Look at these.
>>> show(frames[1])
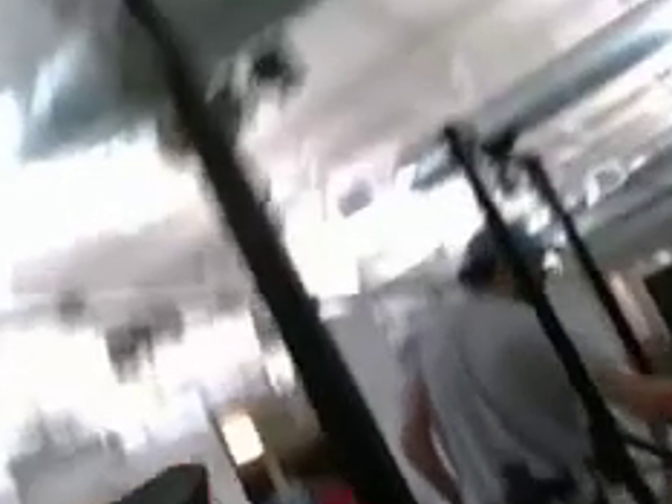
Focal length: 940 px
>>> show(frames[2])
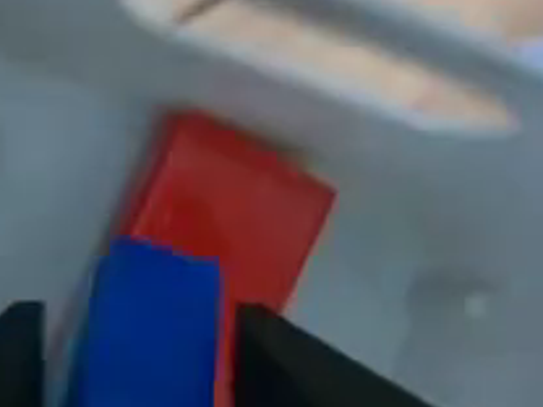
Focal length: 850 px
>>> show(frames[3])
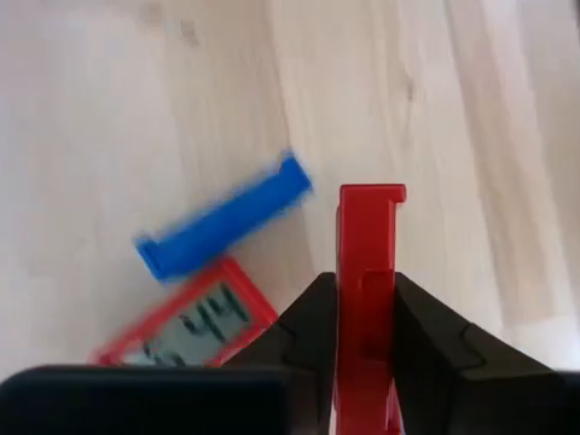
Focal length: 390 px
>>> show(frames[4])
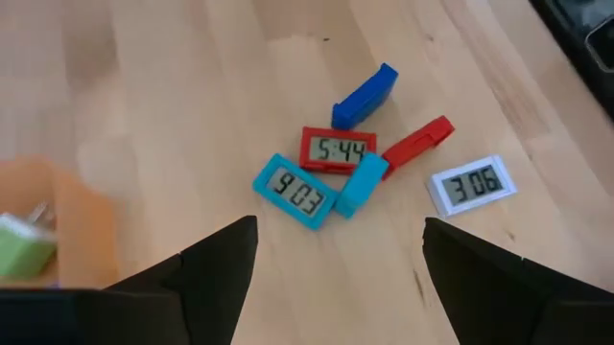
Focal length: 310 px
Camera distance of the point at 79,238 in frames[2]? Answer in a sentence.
It's roughly 0.17 m from the lens.

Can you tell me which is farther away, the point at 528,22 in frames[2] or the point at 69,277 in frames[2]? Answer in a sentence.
The point at 528,22 in frames[2] is more distant.

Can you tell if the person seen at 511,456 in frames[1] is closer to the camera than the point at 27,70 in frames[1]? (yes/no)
Yes.

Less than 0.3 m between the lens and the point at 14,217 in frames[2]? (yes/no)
Yes.

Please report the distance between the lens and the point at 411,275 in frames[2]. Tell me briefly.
Roughly 0.20 m from the viewpoint.

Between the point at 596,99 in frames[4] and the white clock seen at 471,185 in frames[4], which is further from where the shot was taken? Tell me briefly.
The point at 596,99 in frames[4], by depth.

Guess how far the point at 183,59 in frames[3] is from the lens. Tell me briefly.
Roughly 0.17 m from the viewpoint.

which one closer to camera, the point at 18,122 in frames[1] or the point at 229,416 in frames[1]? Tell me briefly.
Going with the point at 18,122 in frames[1].

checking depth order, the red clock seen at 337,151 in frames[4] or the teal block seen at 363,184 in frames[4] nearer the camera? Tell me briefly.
the teal block

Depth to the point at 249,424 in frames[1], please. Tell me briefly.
Roughly 5.42 m from the viewpoint.

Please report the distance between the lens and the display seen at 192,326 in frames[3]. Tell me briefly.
About 0.15 m from the camera.

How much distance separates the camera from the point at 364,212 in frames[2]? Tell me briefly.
Roughly 0.19 m.

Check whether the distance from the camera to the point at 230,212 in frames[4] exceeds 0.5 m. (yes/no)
No.

